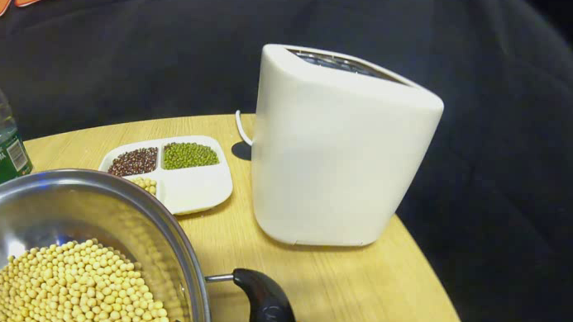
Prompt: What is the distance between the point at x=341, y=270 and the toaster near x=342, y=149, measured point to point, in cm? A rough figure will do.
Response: 12 cm

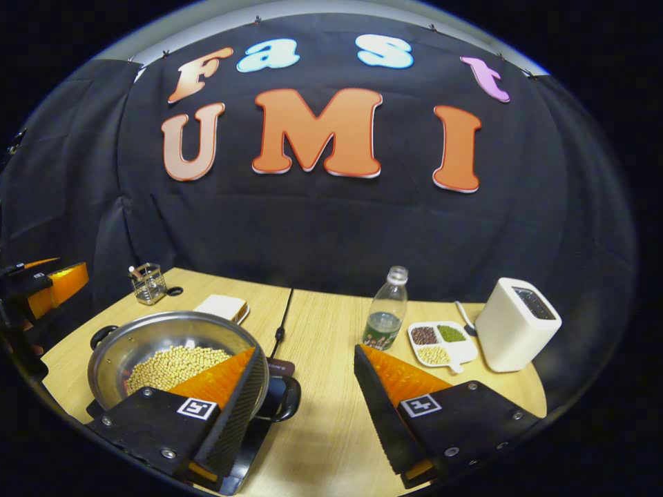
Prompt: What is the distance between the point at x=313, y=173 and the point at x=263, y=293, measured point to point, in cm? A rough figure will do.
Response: 39 cm

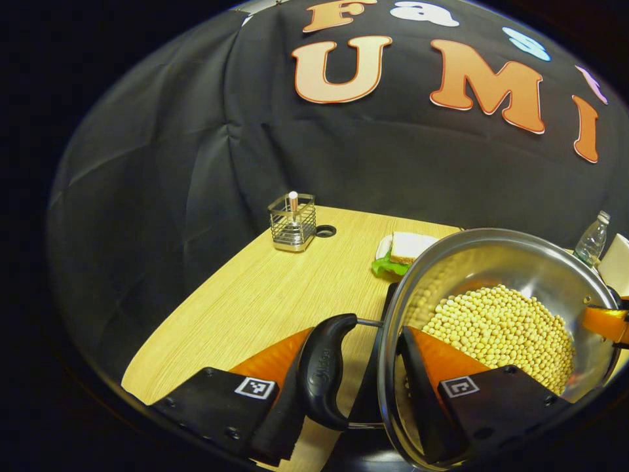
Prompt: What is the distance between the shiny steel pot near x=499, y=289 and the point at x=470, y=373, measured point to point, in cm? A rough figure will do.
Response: 16 cm

